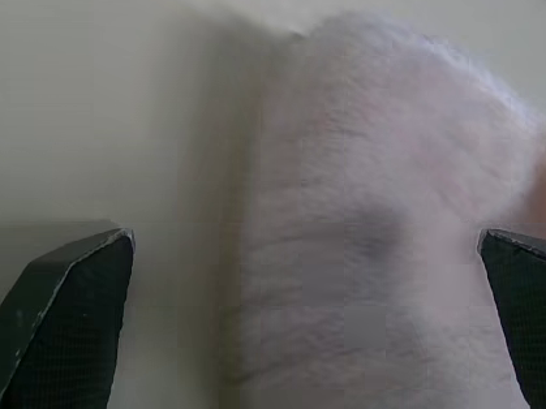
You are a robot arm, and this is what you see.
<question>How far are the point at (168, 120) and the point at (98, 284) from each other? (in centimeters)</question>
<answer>4.6 centimeters.</answer>
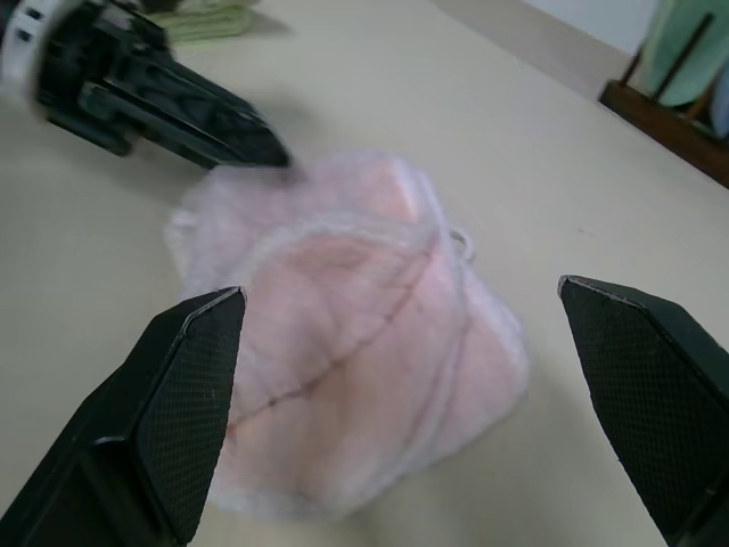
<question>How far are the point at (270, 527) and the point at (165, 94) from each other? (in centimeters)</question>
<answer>17.2 centimeters.</answer>
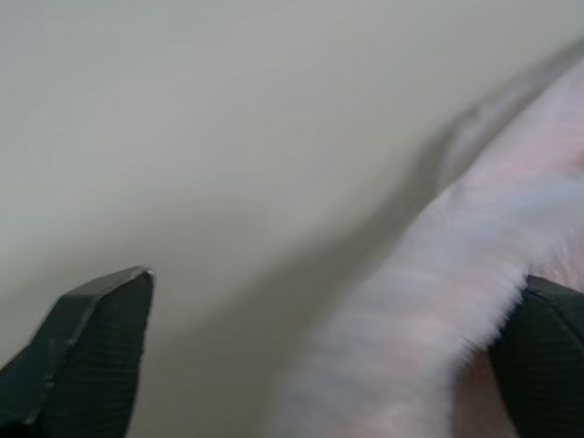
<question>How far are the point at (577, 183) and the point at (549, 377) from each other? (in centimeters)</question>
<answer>4.4 centimeters.</answer>
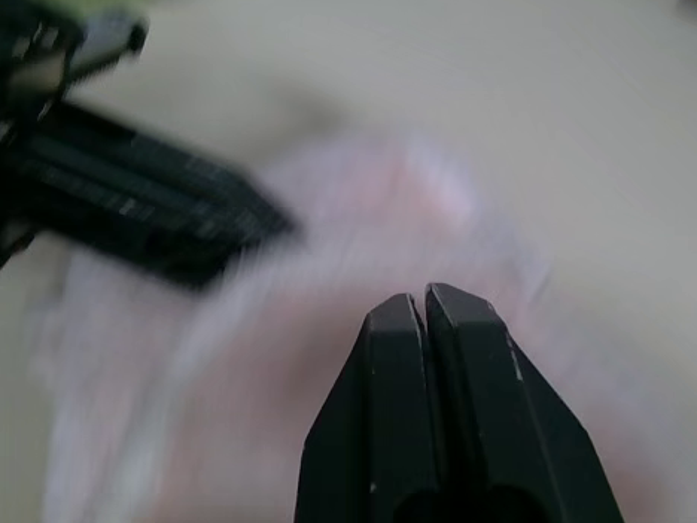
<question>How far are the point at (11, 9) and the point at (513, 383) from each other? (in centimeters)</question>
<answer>12.7 centimeters.</answer>
